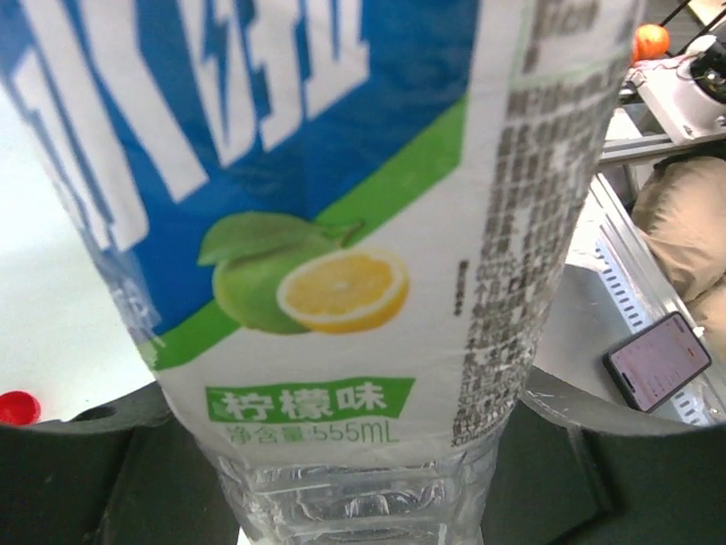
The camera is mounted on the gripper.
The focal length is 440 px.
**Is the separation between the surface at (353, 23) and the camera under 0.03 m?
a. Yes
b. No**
b

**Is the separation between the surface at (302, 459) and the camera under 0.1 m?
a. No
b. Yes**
b

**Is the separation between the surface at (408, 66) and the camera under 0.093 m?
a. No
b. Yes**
b

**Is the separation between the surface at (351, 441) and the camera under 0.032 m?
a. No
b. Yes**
a

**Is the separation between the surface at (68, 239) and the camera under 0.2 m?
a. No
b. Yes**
a

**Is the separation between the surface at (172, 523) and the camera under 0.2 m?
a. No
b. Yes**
b

